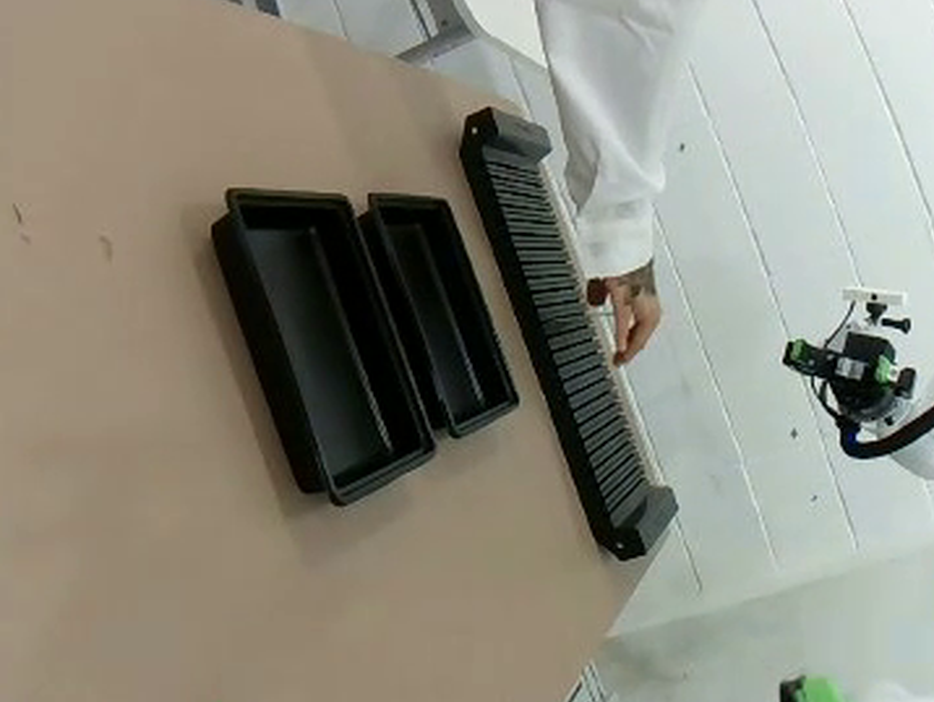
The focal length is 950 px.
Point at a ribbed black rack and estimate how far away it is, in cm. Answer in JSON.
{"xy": [627, 510], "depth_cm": 97.1}
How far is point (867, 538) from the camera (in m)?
2.05
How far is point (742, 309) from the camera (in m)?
2.04
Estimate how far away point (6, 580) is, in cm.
32.5
